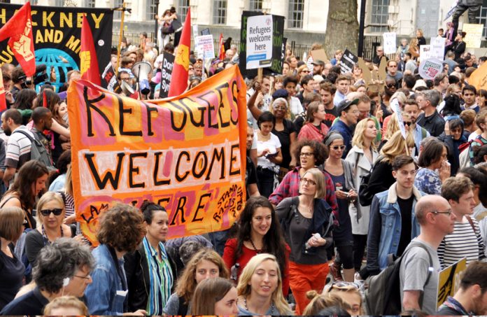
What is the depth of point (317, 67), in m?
29.367
